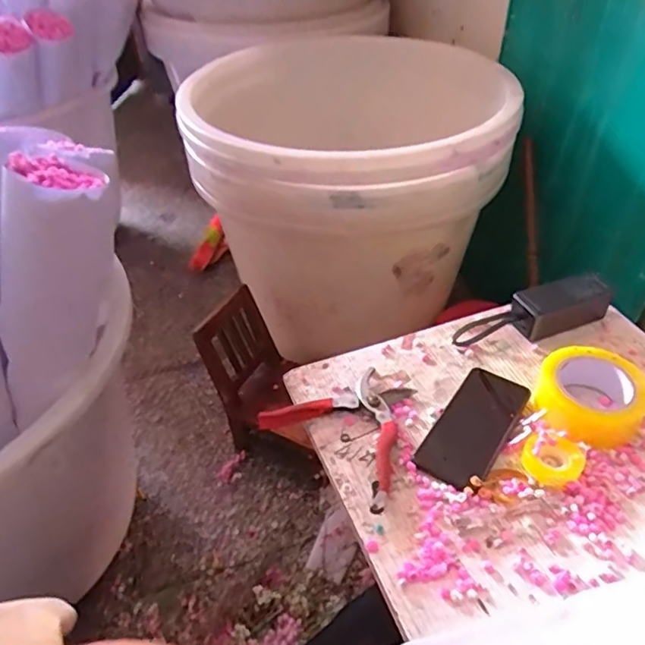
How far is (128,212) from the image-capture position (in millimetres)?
2424

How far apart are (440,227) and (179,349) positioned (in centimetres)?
86.5

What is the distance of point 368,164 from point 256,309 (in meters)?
0.511

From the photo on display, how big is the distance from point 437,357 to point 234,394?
0.648 meters

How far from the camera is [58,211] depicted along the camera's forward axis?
25.68 inches

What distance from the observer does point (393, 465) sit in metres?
0.607

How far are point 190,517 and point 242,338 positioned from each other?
0.437 meters

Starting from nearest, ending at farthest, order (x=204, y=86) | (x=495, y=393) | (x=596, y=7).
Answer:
1. (x=495, y=393)
2. (x=596, y=7)
3. (x=204, y=86)

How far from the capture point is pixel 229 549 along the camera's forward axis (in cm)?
118.9

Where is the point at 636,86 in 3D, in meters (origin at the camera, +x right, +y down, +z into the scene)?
(0.596, -0.448, 1.070)

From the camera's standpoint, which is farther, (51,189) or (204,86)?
(204,86)

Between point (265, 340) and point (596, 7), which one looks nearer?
point (596, 7)

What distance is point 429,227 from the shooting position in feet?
3.630

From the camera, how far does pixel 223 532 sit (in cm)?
122.1

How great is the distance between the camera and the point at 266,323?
137.5cm

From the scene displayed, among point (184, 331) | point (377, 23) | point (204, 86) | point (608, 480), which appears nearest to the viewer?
point (608, 480)

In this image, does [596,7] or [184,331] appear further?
[184,331]

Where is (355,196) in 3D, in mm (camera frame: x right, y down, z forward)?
(59, -226, 1009)

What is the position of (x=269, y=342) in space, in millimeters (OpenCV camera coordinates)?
(-135, 51, 1425)

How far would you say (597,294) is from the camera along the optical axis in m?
0.765

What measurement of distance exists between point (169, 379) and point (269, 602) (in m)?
0.743

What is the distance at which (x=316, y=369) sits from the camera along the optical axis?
733 mm

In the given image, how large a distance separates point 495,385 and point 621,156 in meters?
0.705
